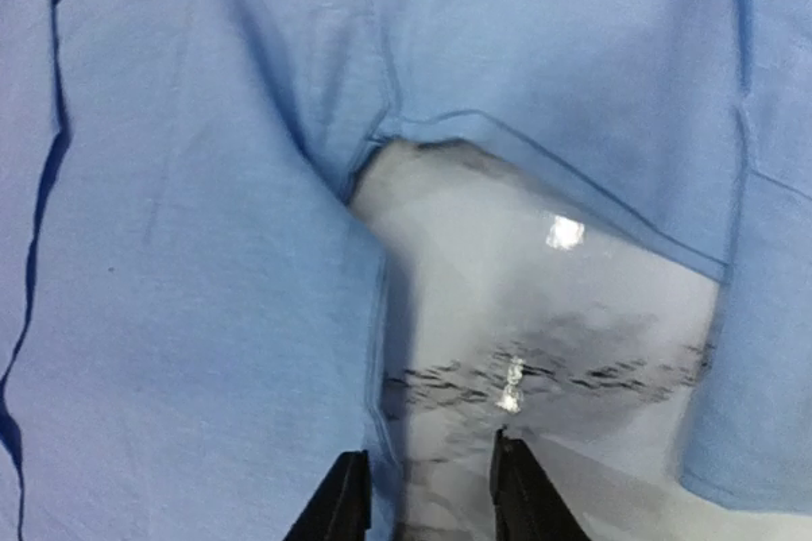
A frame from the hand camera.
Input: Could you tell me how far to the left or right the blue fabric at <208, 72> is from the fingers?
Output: left by 7.0 cm
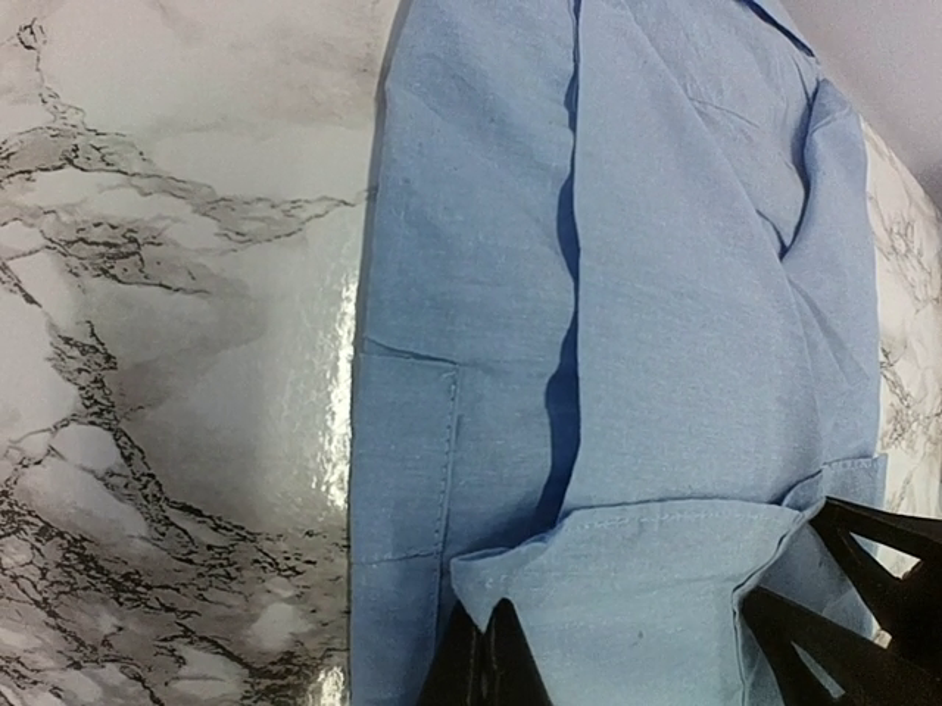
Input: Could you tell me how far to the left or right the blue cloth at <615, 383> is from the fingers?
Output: right by 3.6 cm
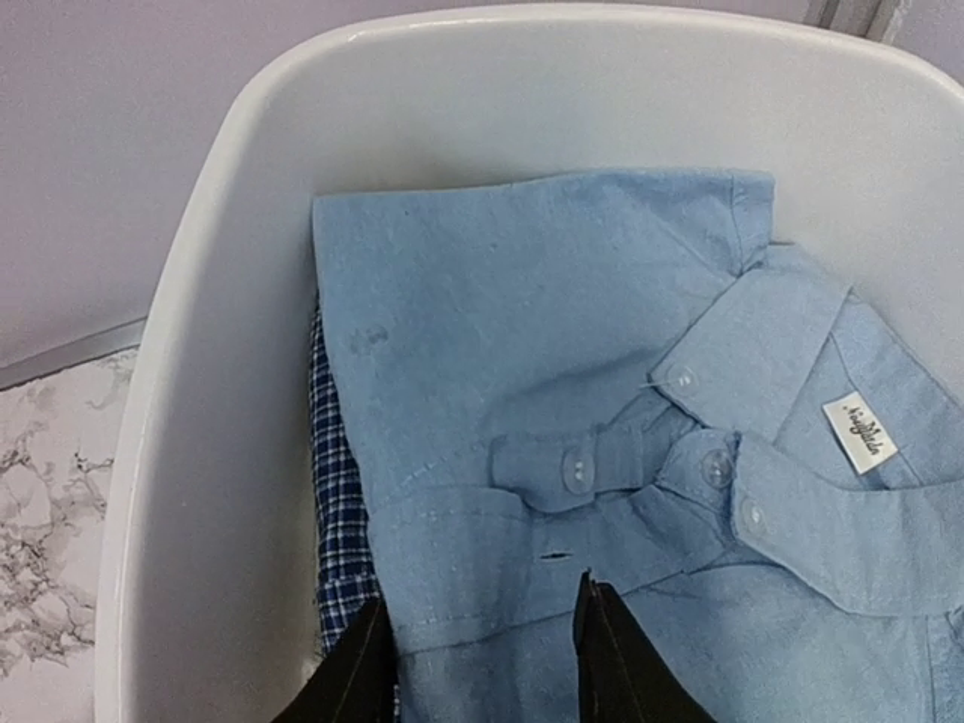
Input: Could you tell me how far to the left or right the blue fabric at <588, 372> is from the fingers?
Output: right by 3.7 cm
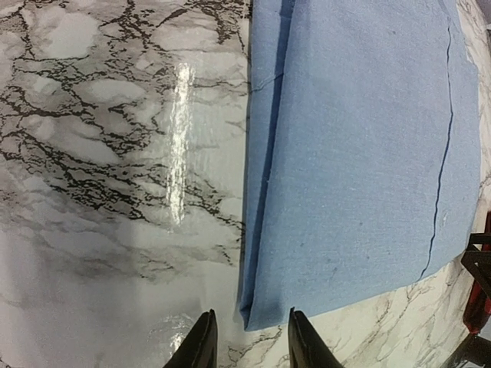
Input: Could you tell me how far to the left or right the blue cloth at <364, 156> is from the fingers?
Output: right by 6.0 cm
